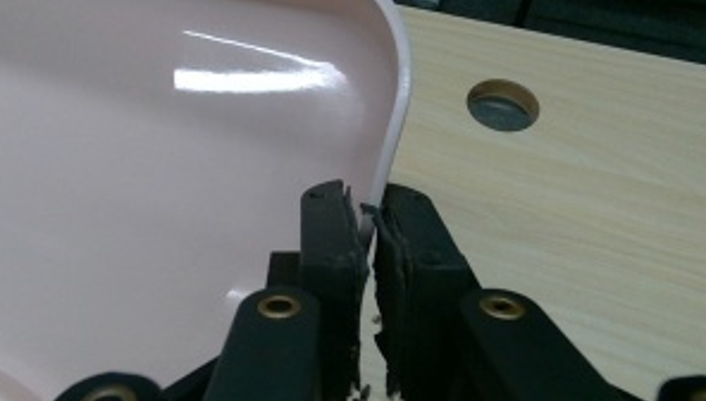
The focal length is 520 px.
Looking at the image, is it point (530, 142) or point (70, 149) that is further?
point (530, 142)

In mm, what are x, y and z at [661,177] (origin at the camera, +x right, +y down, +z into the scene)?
(193, -14, 338)

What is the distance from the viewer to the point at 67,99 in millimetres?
176

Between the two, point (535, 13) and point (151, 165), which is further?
point (535, 13)

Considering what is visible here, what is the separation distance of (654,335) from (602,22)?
4.316 feet

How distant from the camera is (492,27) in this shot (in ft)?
1.358

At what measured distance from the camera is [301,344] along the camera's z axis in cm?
6.3

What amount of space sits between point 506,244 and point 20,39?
26.2 cm

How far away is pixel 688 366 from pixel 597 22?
1.319 m

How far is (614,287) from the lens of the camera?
0.297 meters

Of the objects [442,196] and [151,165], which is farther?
[442,196]

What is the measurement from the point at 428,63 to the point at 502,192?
12.1 centimetres

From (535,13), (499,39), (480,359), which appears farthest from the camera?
(535,13)

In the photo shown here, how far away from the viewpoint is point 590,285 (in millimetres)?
297

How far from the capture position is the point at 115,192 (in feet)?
0.564

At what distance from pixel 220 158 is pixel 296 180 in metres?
0.027

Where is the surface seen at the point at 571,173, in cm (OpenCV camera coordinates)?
(13.8, -1.8, 33.8)

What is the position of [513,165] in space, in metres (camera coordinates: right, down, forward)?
(0.103, -0.022, 0.341)

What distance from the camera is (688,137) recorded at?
35.6 centimetres

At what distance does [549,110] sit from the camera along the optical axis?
0.367 meters

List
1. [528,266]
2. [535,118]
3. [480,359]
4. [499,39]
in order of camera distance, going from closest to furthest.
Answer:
[480,359]
[528,266]
[535,118]
[499,39]

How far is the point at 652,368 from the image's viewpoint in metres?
0.274

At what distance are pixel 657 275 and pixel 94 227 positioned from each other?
290mm
